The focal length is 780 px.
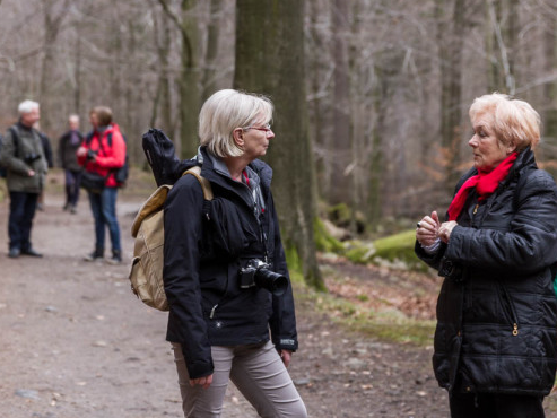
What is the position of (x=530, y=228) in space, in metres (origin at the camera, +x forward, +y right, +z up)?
(3.27, 1.07, -0.08)

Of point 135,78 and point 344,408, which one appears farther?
point 135,78

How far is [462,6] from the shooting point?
21.5 m

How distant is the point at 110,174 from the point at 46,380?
16.3 feet

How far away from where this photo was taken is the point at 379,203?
2955 cm

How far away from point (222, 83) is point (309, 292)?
1716cm

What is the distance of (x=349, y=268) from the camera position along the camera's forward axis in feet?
49.2

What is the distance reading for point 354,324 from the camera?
8.91 m

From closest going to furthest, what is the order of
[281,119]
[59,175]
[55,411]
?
[55,411] → [281,119] → [59,175]

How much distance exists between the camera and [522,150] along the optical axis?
3483mm

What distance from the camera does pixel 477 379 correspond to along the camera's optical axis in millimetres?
3307

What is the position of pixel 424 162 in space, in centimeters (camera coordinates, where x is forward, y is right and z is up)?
(3344, 628, 202)

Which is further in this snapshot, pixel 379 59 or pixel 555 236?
pixel 379 59

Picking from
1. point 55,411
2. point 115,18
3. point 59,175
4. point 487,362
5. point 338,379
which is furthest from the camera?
point 59,175

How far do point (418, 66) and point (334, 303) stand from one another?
22.1 m

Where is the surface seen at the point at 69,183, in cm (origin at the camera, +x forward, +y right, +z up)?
(2032, -542, 66)

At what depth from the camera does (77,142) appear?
1845 cm

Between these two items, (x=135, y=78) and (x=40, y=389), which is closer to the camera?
(x=40, y=389)

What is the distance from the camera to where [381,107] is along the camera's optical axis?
30325 mm

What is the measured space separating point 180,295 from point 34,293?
22.9 ft

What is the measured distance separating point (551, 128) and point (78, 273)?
13.8 metres

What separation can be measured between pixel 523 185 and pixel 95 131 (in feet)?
28.3

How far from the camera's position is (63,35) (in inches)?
1330
